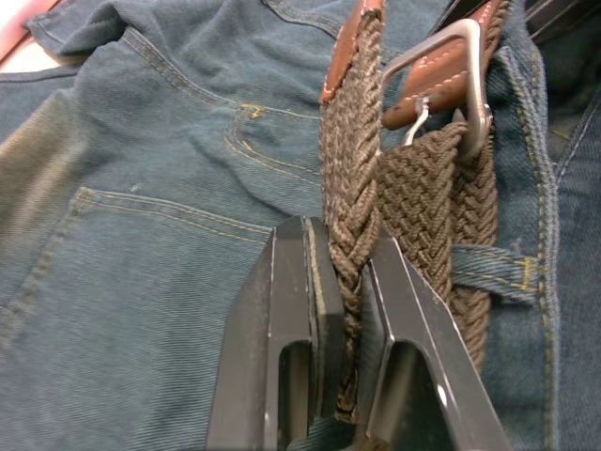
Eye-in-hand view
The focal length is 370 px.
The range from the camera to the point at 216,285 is 184 mm.
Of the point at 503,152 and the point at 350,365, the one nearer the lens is the point at 350,365.
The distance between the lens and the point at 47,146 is 247 mm.
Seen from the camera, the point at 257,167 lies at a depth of 217 mm.
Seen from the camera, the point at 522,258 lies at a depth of 103 mm.
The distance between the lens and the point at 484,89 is 107 mm.
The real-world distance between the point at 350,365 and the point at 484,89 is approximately 87 mm.
